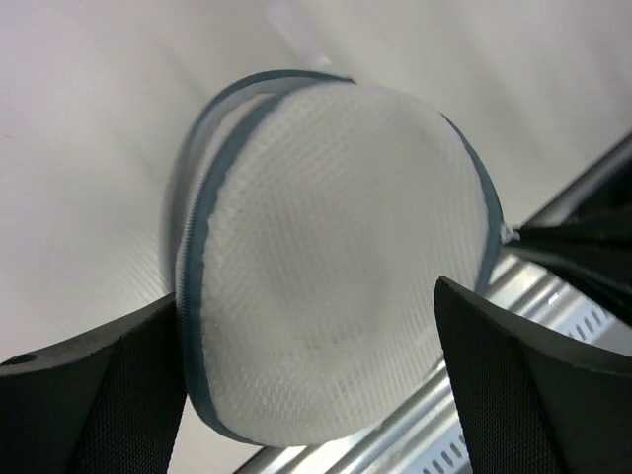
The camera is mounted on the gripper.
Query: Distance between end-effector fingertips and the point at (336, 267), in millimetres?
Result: 11 mm
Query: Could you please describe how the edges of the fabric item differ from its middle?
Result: The edges have a darker grey-blue trim, while the middle is pale and plain.
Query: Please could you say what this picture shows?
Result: A close-up view shows black gripper fingers around a pale fabric item with darker trim, in front of a light surface.
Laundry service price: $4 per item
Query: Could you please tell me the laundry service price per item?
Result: $4 per item
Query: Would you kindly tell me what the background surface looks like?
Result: It is a smooth, pale, off-white surface, with metallic-looking bars or rails at the lower right.
